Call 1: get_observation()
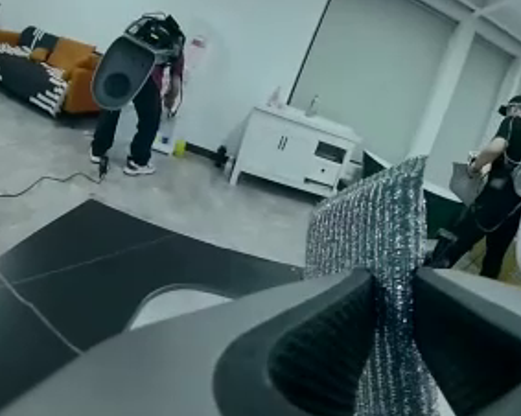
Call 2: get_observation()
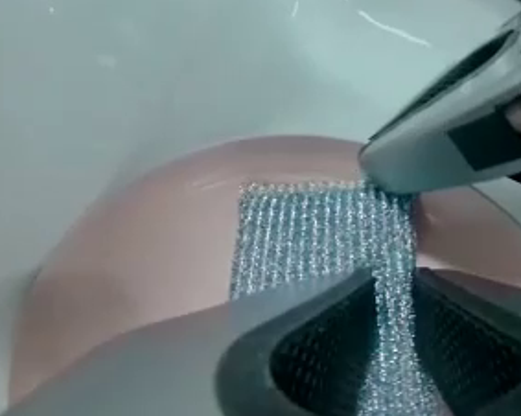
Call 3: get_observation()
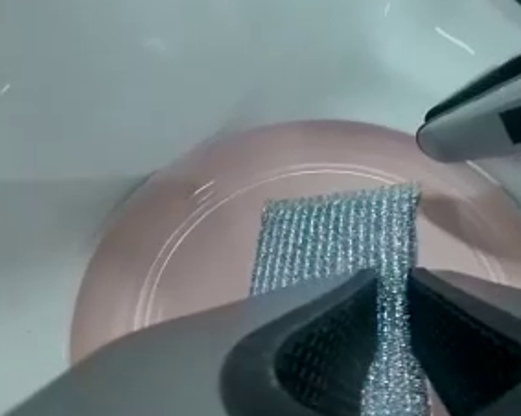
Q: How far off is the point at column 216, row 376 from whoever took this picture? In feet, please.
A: 0.2 feet
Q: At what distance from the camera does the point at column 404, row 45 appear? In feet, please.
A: 0.6 feet
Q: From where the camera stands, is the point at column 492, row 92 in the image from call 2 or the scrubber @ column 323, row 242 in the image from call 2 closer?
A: the point at column 492, row 92 in the image from call 2
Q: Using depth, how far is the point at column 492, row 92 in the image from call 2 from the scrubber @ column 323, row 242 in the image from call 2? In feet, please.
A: 0.3 feet
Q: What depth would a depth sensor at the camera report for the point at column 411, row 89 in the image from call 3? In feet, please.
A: 0.6 feet
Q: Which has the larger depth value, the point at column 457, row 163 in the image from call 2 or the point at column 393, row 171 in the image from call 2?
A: the point at column 393, row 171 in the image from call 2
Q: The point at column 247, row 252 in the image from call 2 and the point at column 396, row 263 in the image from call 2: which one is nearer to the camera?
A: the point at column 396, row 263 in the image from call 2
